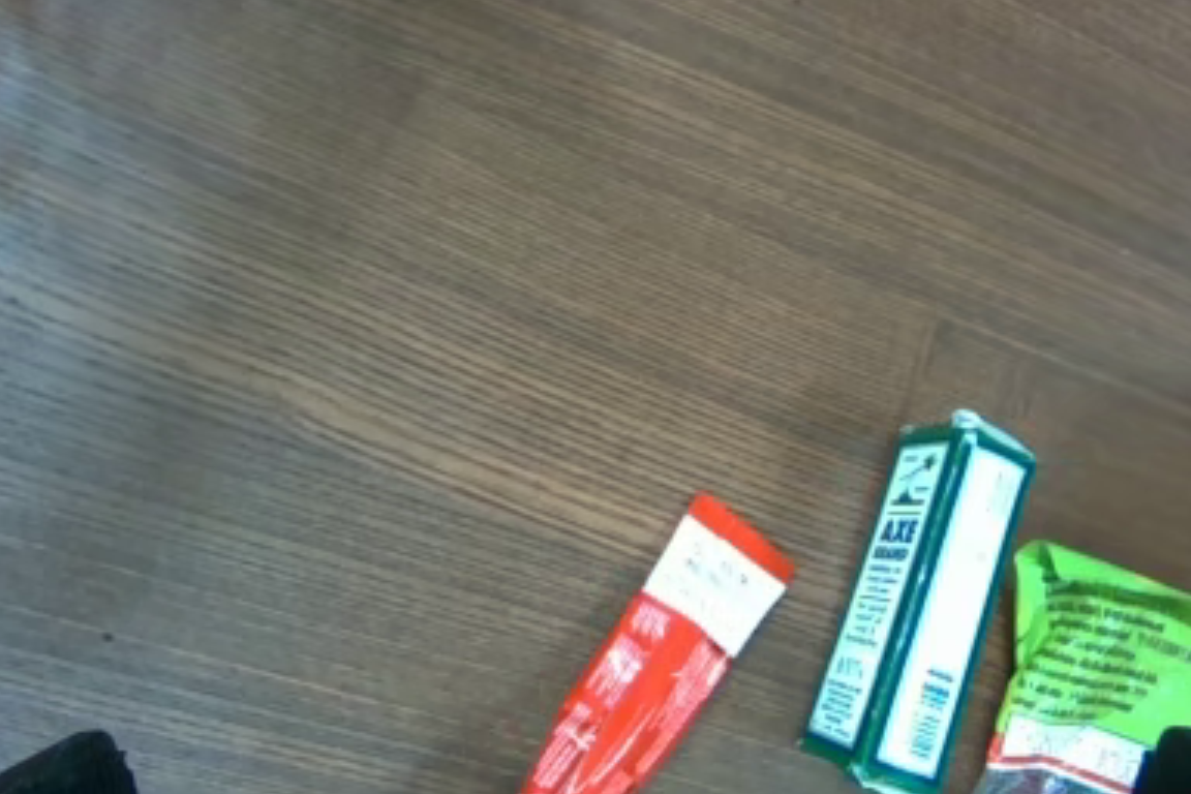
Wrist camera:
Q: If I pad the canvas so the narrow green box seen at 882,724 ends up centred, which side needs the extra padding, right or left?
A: Right.
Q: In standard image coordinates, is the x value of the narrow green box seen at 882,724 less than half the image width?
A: No.
